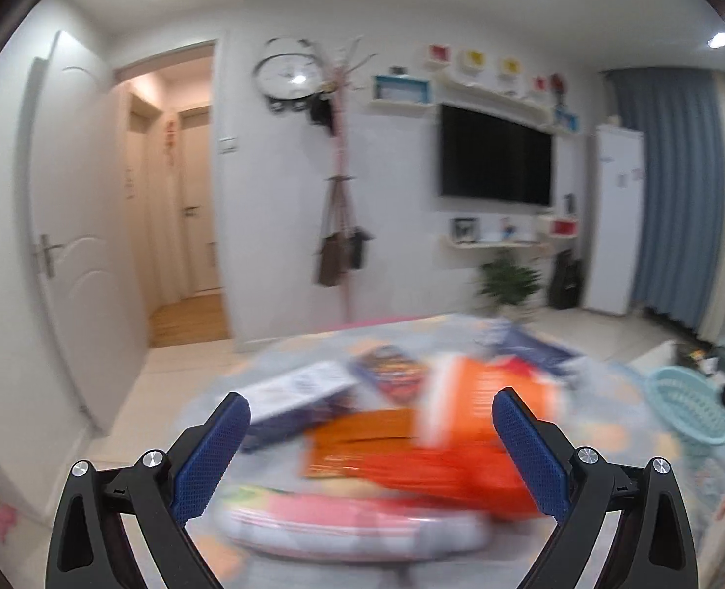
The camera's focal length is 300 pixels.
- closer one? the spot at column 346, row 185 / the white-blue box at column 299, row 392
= white-blue box at column 299, row 392
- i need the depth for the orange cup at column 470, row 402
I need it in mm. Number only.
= 210
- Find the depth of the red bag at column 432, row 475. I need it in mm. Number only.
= 165
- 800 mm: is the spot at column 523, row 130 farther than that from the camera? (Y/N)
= Y.
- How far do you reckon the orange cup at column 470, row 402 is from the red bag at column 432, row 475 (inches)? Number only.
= 2.7
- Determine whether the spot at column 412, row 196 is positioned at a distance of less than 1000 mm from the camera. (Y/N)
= N.
